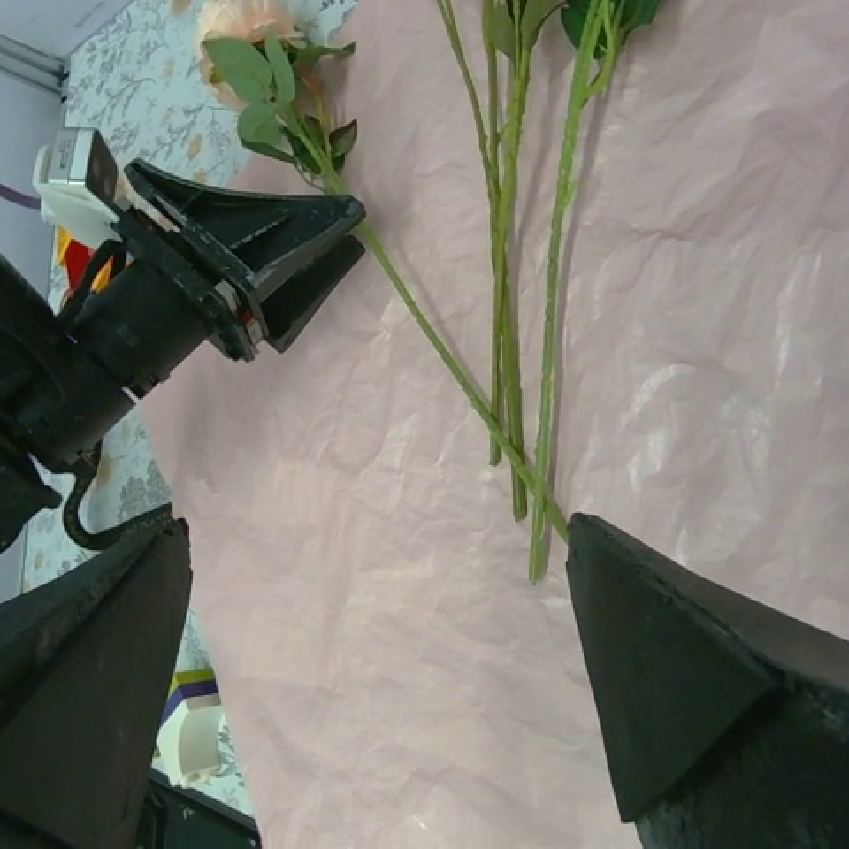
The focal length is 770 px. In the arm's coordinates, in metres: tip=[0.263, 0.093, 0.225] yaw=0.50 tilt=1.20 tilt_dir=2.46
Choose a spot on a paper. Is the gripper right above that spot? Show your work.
Paper: pixel (846, 375)
Where the gripper would land: (757, 542)
Gap right in the image: about 0.038 m
Gap up in the image: about 0.059 m
Image right, in the arm's axes = (cos(yaw), sin(yaw)) = (cos(0.50), sin(0.50)) = (0.878, 0.479)
Image up, in the arm's axes = (-sin(yaw), cos(yaw)) = (-0.479, 0.878)
Move = gap right * image right + gap up * image up = 0.038 * (0.878, 0.479) + 0.059 * (-0.479, 0.878) = (0.005, 0.070) m
Goal = tip + move = (0.263, 0.093) + (0.005, 0.070) = (0.268, 0.163) m
Distance to move = sqrt(0.005^2 + 0.070^2) = 0.070 m
Lined up (within 0.02 m)? 0.070 >= 0.02, so no
